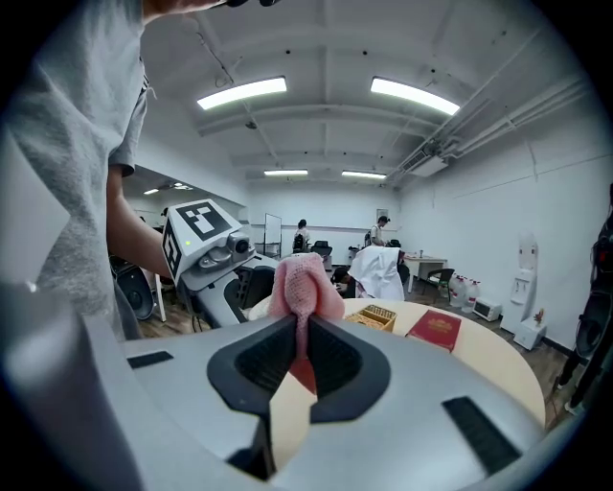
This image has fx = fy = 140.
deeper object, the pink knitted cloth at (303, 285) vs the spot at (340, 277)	spot at (340, 277)
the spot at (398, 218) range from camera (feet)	15.4
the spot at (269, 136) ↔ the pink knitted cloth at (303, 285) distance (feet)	13.4
